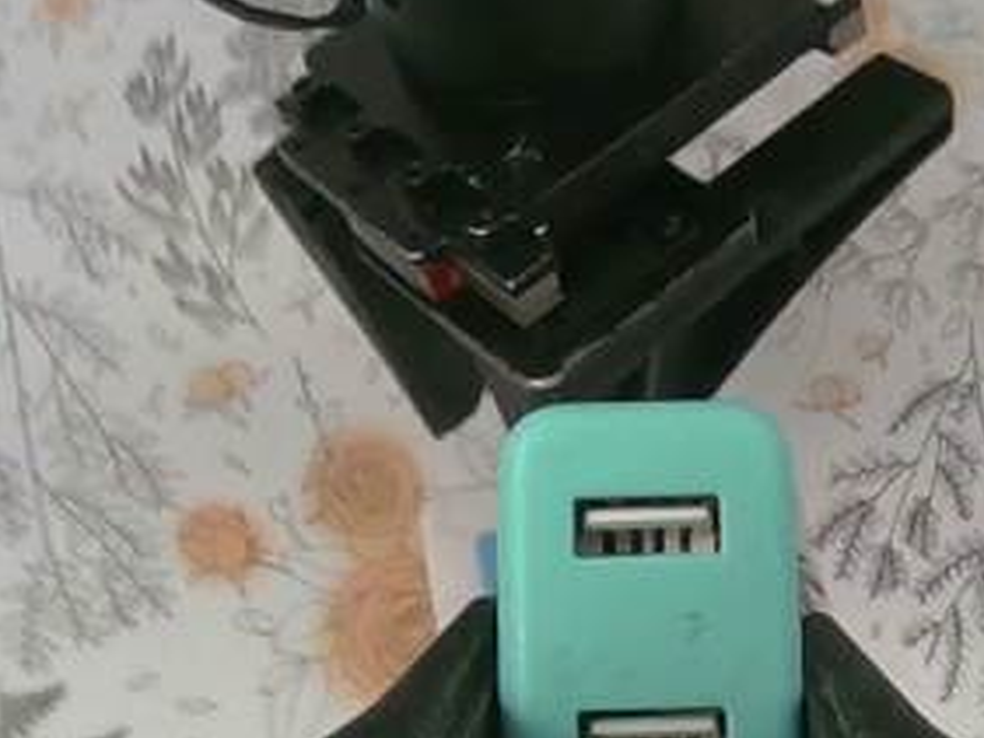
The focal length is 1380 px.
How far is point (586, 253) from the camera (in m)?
0.240
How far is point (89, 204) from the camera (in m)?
0.392
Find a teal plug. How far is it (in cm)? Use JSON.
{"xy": [646, 599], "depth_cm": 11.6}
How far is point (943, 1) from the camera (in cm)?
44.8
